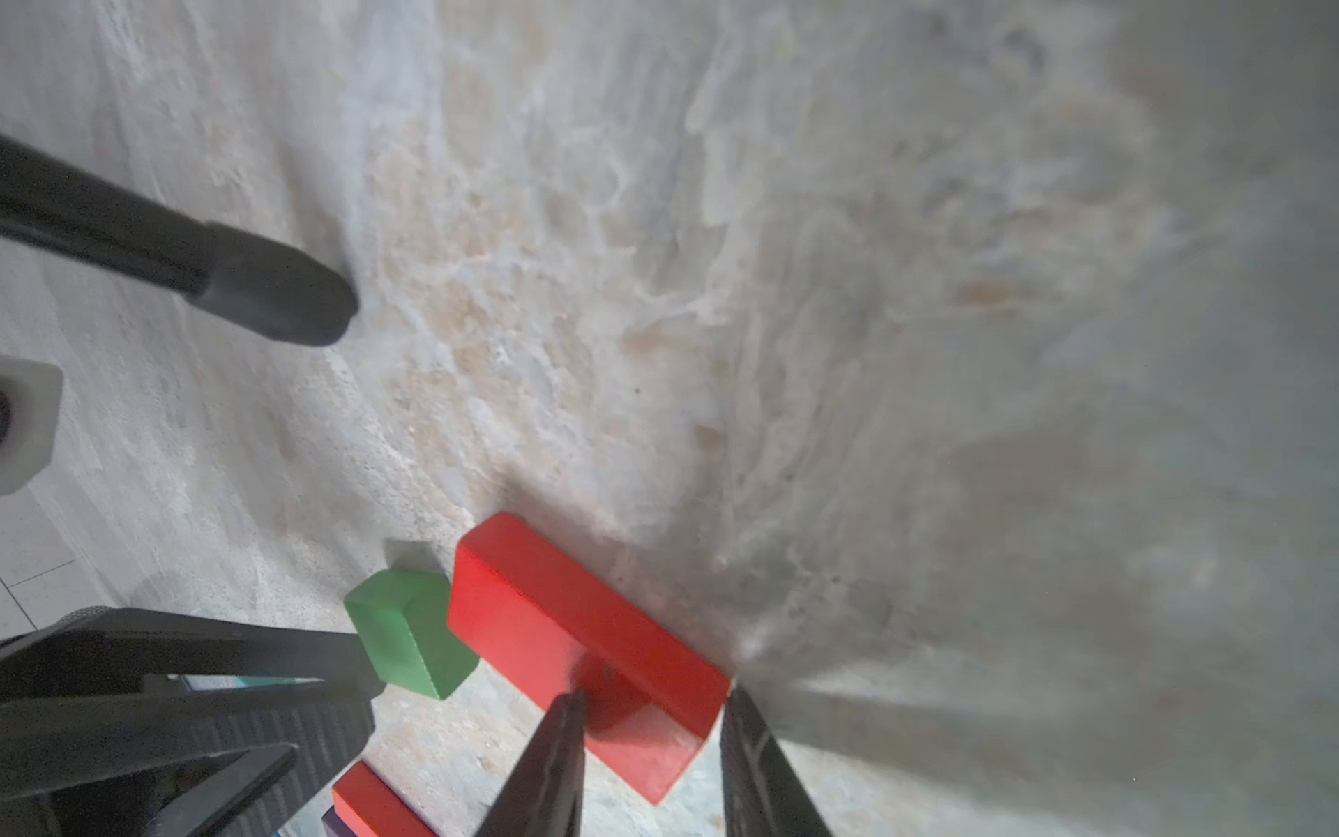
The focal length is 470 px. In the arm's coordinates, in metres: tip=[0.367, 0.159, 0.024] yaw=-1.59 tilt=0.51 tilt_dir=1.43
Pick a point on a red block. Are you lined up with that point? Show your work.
Red block: pixel (580, 624)
Going straight down, the gripper lands at: (654, 706)
Error right in the image ≈ -0.016 m
Error up in the image ≈ 0.015 m
Image right, in the arm's axes = (cos(yaw), sin(yaw)) = (cos(-1.59), sin(-1.59)) = (-0.019, -1.000)
Image up, in the arm's axes = (-sin(yaw), cos(yaw)) = (1.000, -0.019)
Move = error right · image right + error up · image up = -0.016 · (-0.019, -1.000) + 0.015 · (1.000, -0.019) = (0.015, 0.016) m
Goal = tip + move = (0.367, 0.159) + (0.015, 0.016) = (0.382, 0.175) m
Distance to move = √(0.015² + 0.016²) = 0.022 m
Lined up (within 0.02 m)? 0.022 ≥ 0.02, so no
